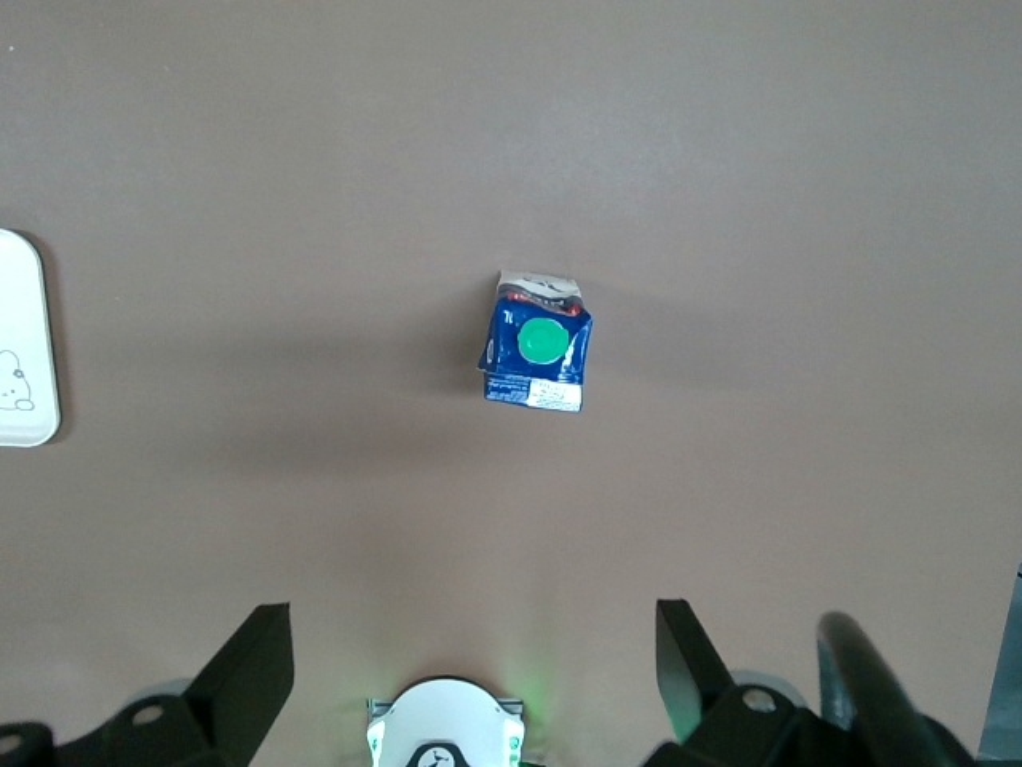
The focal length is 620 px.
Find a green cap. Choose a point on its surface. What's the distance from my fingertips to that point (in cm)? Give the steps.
Where the fingertips would meet: at (473, 611), depth ≈ 16.4 cm
Green cap: at (545, 339), depth ≈ 43.3 cm
Forward = object depth - fingertip depth = 43.3 - 16.4 = 26.9 cm
Right of the fingertips ≈ 3.2 cm
Down from the fingertips ≈ -9.2 cm
Distance = √(forward² + right² + down²) = √(26.9² + 3.2² + (-9.2)²) = 28.6 cm
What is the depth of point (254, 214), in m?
0.60
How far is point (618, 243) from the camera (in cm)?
61.5
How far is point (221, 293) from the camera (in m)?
0.61
